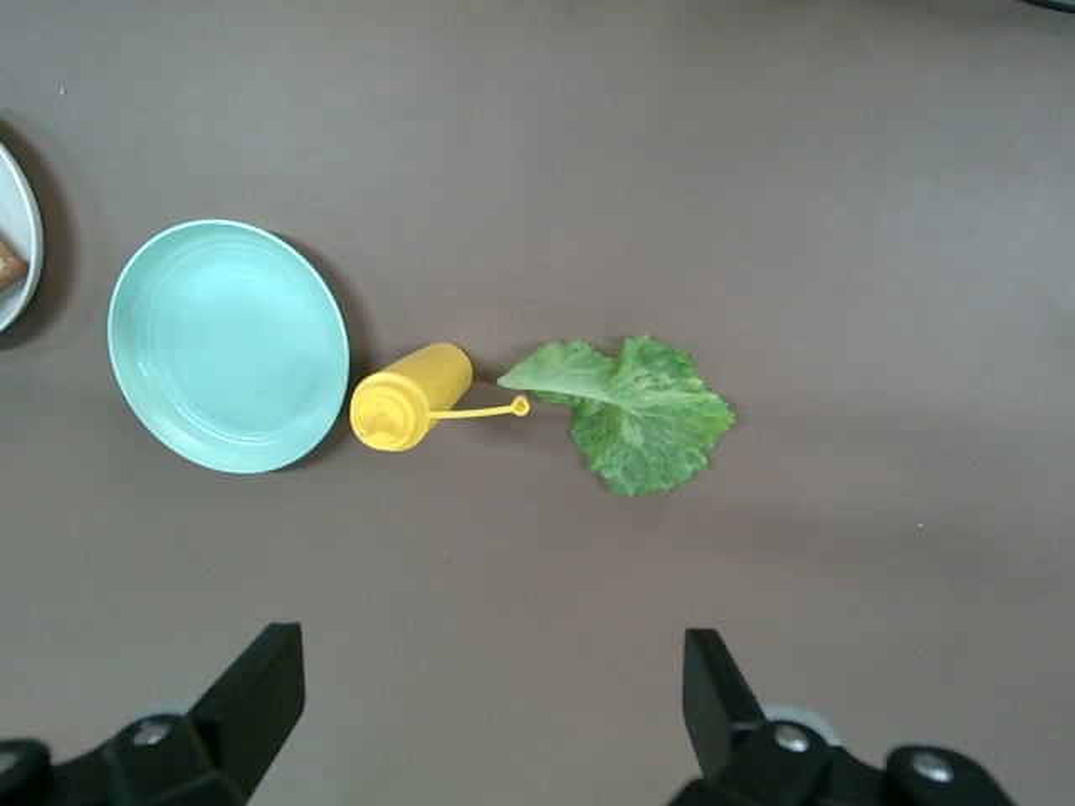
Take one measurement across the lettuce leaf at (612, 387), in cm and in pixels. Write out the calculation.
True size ≈ 14.1 cm
Opposite edges: (565, 342), (699, 469)
Size in pixels = √((699 - 565)² + (469 - 342)²) = 185 px
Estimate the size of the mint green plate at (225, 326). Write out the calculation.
True size ≈ 19.8 cm
Opposite edges: (136, 253), (321, 438)
Size in pixels = √((321 - 136)² + (438 - 253)²) = 262 px
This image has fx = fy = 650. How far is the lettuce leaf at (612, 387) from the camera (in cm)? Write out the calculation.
Distance = focal length × true size / size in pixels = 650 × 14.1 / 185 = 49.5 cm
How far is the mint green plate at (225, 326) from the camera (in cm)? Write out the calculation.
Distance = focal length × true size / size in pixels = 650 × 19.8 / 262 = 49.1 cm
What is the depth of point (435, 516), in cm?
54.3
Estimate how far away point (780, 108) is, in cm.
44.3
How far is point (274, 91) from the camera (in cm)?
47.9
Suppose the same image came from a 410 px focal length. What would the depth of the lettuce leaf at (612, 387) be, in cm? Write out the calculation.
Distance = focal length × true size / size in pixels = 410 × 14.1 / 185 = 31.2 cm
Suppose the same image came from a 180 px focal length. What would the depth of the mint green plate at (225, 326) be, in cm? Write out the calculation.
Distance = focal length × true size / size in pixels = 180 × 19.8 / 262 = 13.6 cm
